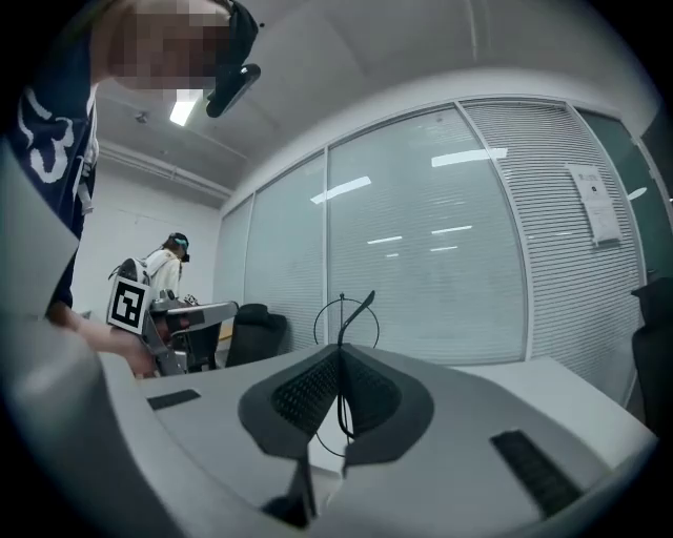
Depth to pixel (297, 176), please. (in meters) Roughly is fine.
approx. 1.36m
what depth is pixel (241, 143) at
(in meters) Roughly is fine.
approx. 2.06m
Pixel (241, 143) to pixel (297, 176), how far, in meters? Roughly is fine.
approx. 1.93m
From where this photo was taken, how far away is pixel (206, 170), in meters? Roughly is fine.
approx. 2.12m
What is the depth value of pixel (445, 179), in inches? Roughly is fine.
approx. 28in
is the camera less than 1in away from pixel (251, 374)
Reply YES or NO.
NO
